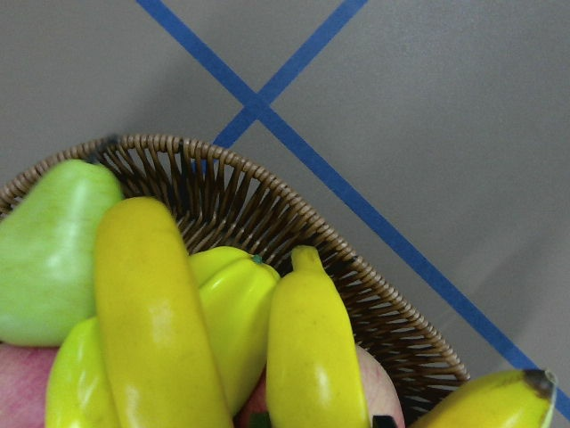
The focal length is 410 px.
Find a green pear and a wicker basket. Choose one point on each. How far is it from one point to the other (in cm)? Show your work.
Green pear: at (48, 232), depth ≈ 17.4 cm
Wicker basket: at (224, 198), depth ≈ 22.1 cm
Difference across the image ≈ 7.0 cm
Depth difference = 22.1 - 17.4 = 4.7 cm
Straight-line distance = √(difference across the image² + depth difference²) = √(7.0² + 4.7²) = 8.4 cm
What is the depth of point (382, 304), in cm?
21.4
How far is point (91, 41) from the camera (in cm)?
24.0
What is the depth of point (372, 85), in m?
0.238
